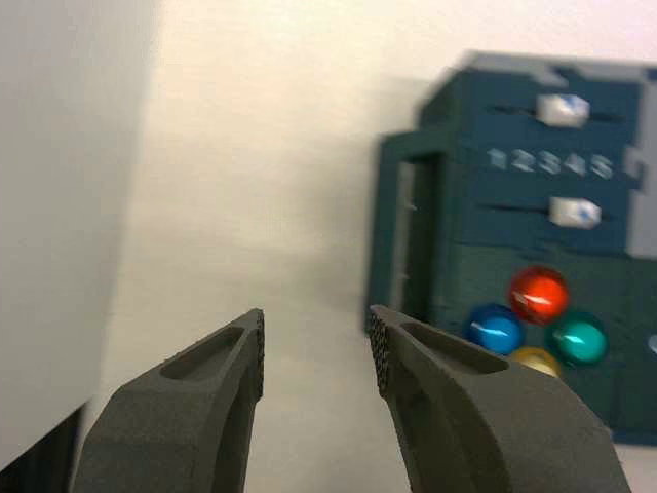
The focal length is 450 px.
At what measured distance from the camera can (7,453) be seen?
0.801 ft

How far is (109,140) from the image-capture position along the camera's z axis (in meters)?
0.295

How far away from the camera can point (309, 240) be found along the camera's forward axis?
340 millimetres

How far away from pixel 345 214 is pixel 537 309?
0.479ft

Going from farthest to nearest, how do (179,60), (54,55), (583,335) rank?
(179,60) → (583,335) → (54,55)

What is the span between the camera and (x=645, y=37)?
1.173ft

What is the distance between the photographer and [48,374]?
0.270 meters

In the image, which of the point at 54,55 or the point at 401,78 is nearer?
the point at 54,55

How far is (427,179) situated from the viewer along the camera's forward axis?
0.932 ft

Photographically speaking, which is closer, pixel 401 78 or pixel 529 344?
pixel 529 344

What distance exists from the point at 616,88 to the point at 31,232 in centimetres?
34.2

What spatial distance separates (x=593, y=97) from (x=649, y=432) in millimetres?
198

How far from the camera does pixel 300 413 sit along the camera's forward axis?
0.341 m

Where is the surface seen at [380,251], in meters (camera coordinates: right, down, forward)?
(0.029, 0.003, 0.260)

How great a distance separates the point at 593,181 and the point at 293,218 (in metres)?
0.193

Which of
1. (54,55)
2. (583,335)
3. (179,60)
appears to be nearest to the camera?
(54,55)

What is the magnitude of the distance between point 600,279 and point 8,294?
331 mm

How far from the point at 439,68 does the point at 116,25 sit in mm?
233

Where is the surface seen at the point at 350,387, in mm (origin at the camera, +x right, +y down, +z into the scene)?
(16, 109, 344)

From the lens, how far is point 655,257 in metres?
0.272

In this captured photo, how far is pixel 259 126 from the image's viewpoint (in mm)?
336

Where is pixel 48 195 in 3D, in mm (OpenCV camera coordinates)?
(-161, -29, 242)

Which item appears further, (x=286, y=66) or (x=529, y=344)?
(x=286, y=66)
